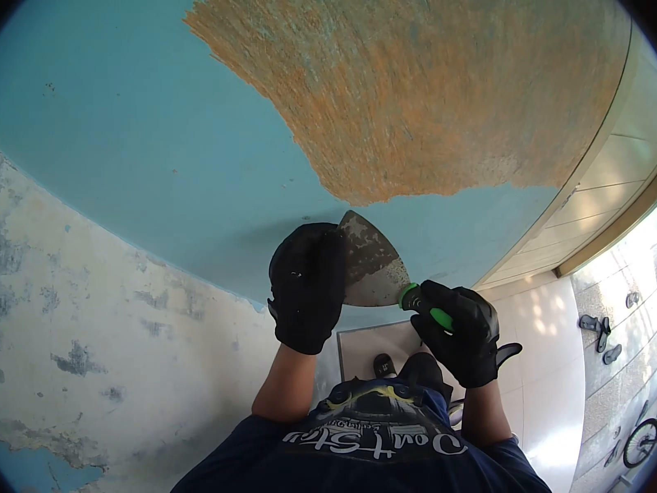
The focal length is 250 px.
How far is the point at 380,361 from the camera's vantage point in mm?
1285

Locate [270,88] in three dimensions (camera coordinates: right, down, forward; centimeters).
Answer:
(-3.5, -9.9, 13.3)

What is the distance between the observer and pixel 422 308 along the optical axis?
0.871 feet

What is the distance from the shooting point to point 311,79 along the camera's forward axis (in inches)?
5.16

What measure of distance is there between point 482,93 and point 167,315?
0.445 m

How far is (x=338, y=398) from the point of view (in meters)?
0.438

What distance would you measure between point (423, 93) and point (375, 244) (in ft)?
0.522

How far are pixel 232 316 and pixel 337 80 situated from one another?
46.7 centimetres

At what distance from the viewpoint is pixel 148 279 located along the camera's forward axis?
0.286 m

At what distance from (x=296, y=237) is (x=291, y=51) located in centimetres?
17.7

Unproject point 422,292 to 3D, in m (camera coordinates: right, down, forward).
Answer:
(0.104, 0.050, 0.263)

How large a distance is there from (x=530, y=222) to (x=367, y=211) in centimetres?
31.6

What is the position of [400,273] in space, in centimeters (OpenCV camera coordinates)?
(7.9, 2.9, 26.6)

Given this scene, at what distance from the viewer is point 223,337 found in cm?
42.6

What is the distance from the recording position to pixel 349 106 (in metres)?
0.153

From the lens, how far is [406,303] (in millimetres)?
266

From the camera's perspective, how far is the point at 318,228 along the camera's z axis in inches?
10.18
